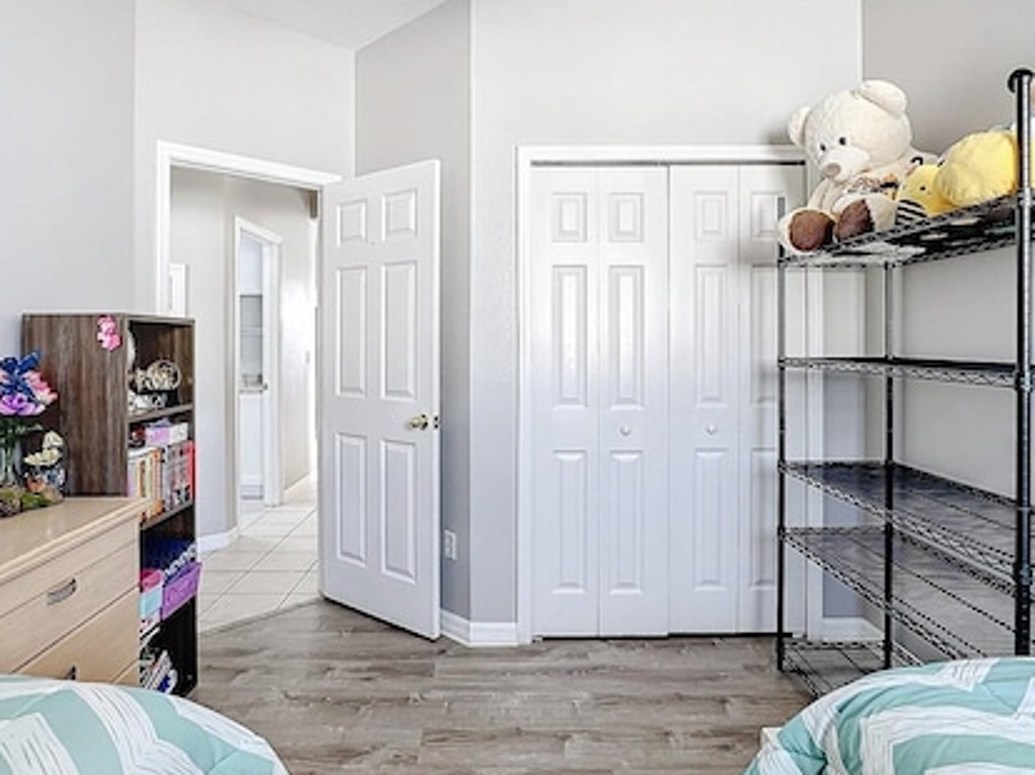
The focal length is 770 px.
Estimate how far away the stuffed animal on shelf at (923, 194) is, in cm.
186.5
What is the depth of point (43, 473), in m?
2.168
